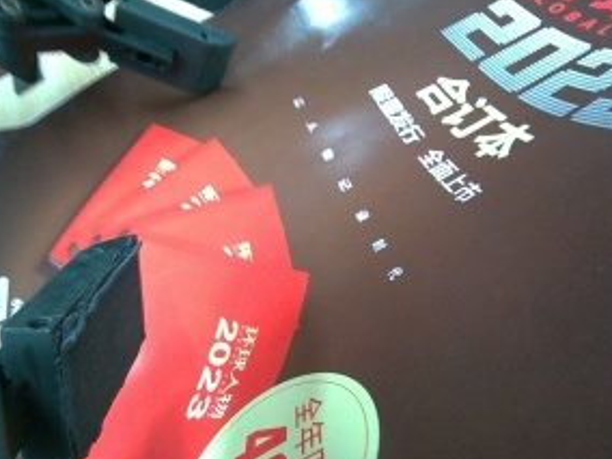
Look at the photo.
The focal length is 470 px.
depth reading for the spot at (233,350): 12 centimeters
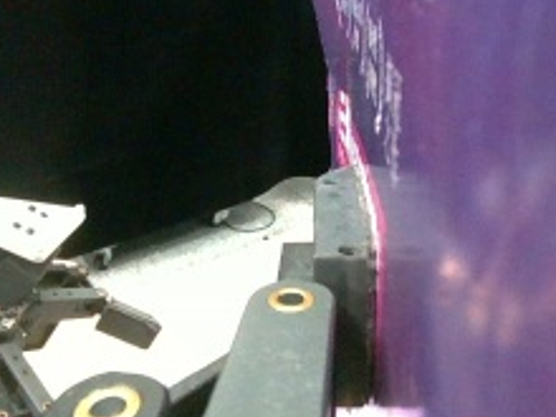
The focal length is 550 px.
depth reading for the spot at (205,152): 165 centimeters
